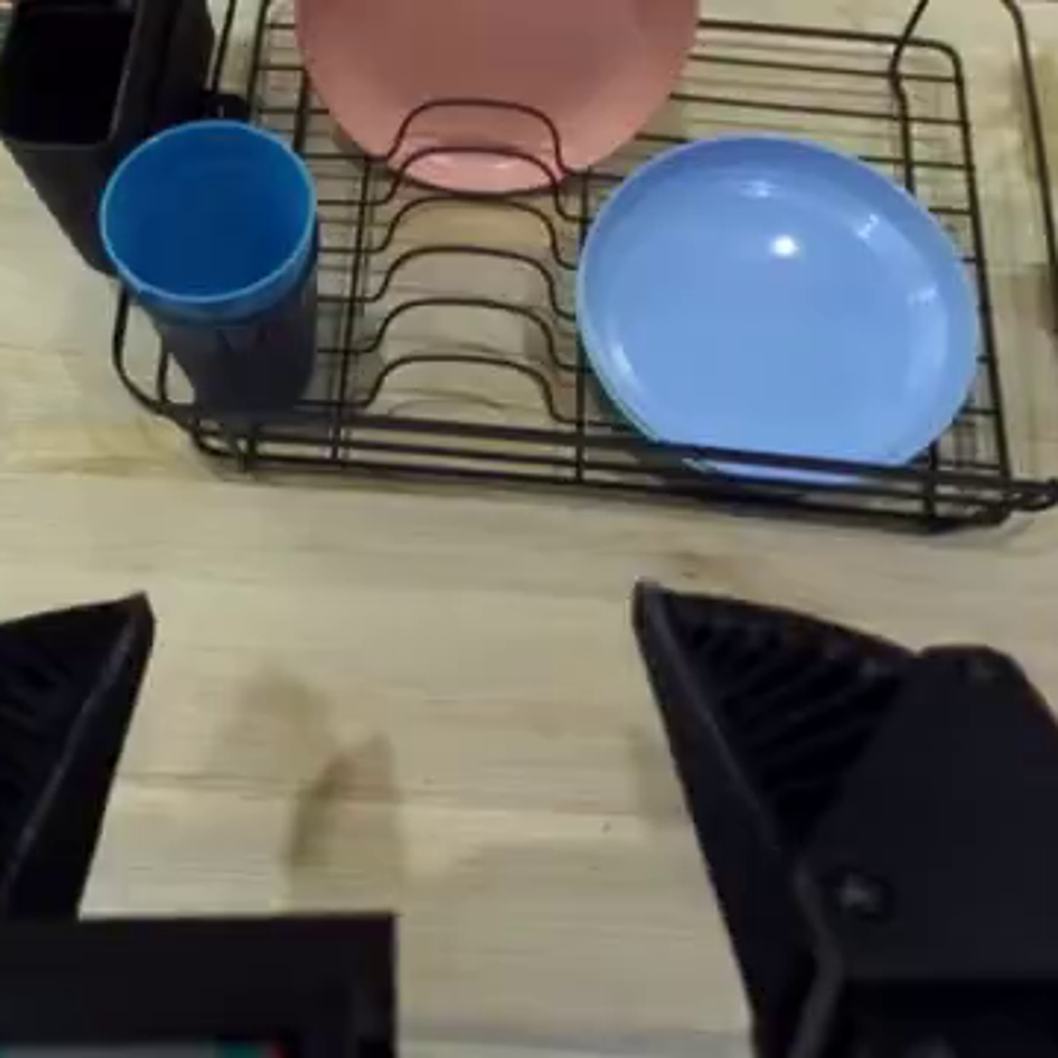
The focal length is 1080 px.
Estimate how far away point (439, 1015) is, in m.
0.421
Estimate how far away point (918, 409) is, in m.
0.467
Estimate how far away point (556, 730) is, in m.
0.458
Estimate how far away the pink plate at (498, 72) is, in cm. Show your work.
Physical size ≈ 16.4 cm
Opposite edges: (318, 96), (668, 96)
Size in the image = 668 - 318 = 350 px
Distance = focal length × physical size / size in the image = 1080 × 16.4 / 350 = 50.6 cm
